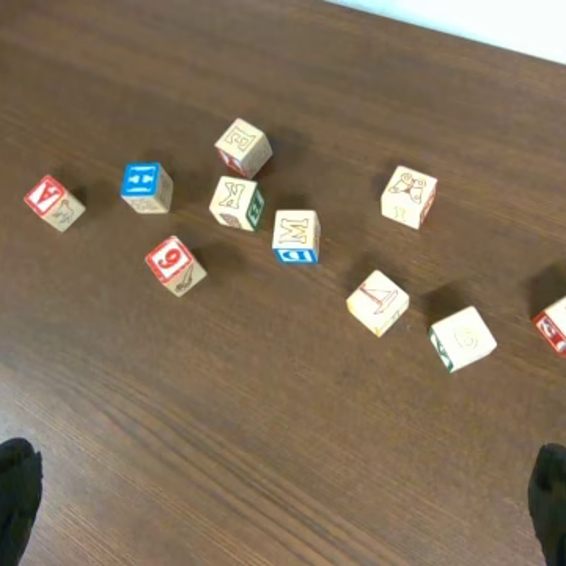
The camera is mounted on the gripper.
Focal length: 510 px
Q: Is the sketch cube located at (407, 195) right of the gripper or left of it?
1) left
2) right
A: 2) right
Q: Current distance from fingertips to the light-wood block located at (55, 205)?
1) 25.8 cm
2) 39.2 cm
A: 2) 39.2 cm
Q: Given the gripper's current pointing direction, how far ahead of the fingertips is the sketch cube located at (407, 195)?
1) 56.7 cm
2) 14.6 cm
3) 111.8 cm
4) 28.7 cm
A: 4) 28.7 cm
